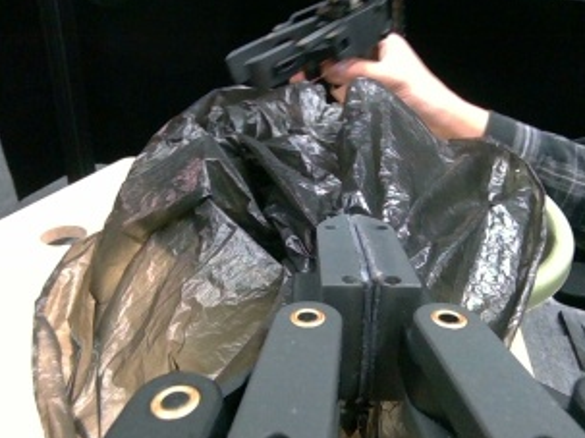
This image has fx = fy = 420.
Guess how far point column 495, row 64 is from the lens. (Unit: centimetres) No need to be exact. 118 cm
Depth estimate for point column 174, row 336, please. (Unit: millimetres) 114 mm
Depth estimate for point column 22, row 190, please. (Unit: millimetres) 1548 mm
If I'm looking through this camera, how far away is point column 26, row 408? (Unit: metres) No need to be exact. 0.30 m
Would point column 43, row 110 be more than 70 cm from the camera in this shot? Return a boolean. true
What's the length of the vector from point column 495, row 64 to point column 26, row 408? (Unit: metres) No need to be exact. 1.30 m
